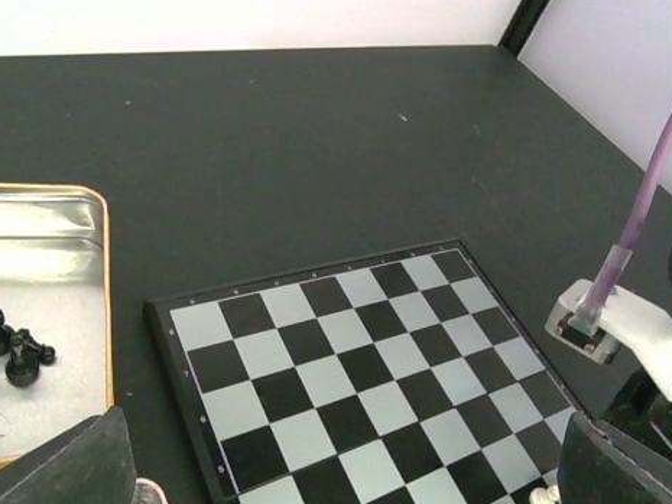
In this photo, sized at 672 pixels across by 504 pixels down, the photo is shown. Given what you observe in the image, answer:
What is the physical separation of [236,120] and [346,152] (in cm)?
11.2

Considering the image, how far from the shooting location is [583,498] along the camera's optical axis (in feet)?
0.281

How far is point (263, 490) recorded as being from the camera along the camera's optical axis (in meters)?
0.316

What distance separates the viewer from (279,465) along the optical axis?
328mm

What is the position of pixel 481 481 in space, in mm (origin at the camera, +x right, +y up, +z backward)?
(92, -146, -356)

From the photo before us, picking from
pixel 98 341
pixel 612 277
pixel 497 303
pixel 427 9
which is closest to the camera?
pixel 612 277

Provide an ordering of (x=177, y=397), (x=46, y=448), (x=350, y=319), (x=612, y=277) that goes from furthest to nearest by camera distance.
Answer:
(x=350, y=319)
(x=177, y=397)
(x=612, y=277)
(x=46, y=448)

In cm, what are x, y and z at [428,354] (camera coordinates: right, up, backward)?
(6.7, -7.5, -41.2)

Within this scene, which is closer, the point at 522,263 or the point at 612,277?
the point at 612,277

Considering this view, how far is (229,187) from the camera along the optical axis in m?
0.492

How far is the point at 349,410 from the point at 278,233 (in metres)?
0.169

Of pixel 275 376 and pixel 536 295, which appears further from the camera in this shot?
pixel 536 295

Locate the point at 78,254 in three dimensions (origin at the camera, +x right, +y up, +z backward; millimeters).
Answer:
(-180, -2, -399)

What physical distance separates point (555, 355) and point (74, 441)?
0.451m

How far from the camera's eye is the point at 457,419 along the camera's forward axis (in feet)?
1.254

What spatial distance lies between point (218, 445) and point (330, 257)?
18.9cm

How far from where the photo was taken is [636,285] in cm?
57.0

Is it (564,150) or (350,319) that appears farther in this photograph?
(564,150)

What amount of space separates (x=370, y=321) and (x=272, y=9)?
0.425m

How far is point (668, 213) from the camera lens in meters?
0.686

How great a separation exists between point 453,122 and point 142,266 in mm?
420

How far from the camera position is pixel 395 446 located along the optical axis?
0.355 m

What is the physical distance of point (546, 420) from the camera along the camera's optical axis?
0.402 m
